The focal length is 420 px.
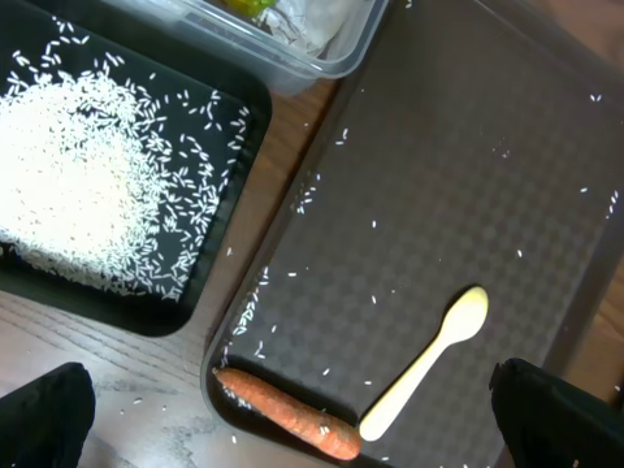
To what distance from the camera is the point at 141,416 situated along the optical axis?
309 mm

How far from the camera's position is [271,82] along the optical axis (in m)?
0.308

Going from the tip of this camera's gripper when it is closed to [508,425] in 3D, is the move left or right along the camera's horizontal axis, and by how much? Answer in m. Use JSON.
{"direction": "right", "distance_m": 0.049}

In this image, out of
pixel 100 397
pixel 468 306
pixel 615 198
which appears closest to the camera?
pixel 100 397

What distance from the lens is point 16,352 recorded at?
0.286 metres

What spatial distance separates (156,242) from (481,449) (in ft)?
1.104

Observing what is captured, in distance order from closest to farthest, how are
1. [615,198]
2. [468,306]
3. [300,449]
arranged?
[300,449]
[468,306]
[615,198]

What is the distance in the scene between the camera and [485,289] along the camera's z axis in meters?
0.377

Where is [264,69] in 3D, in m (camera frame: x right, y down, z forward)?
(-0.033, -0.111, 0.284)

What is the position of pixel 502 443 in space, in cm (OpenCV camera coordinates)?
(17.3, 19.2, 39.2)

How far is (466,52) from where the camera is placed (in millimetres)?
361

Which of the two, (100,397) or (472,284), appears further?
(472,284)

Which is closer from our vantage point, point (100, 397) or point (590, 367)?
point (100, 397)

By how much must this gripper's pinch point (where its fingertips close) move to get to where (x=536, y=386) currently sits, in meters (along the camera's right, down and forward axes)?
(0.049, -0.005, -0.012)

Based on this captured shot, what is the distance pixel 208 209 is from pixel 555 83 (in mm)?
324

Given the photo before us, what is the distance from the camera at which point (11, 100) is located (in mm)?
273

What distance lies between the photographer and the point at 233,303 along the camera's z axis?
31.9cm

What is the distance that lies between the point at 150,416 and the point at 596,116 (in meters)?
0.463

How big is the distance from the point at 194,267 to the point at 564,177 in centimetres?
33.5

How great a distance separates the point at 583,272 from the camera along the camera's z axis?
40.4 centimetres

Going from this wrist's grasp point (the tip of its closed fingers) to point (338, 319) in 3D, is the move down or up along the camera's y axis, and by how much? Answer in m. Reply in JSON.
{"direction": "down", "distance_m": 0.035}

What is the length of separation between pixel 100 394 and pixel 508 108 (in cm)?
40.4

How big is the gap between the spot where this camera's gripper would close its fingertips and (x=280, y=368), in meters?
0.250

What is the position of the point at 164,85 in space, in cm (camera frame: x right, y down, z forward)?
(-10.7, -10.7, 29.8)

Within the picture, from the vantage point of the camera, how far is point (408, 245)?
0.356 m

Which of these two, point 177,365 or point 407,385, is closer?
point 177,365

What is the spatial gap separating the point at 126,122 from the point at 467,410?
1.208 ft
